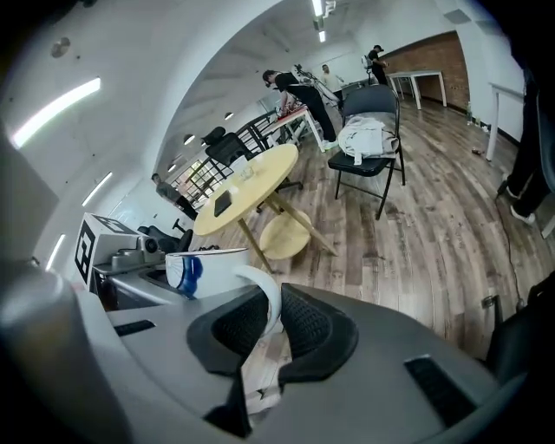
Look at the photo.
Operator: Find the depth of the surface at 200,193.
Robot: About 13.5 feet from the camera.
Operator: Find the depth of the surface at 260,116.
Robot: About 7.2 feet from the camera.
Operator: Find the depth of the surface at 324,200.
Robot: About 4.1 feet from the camera.
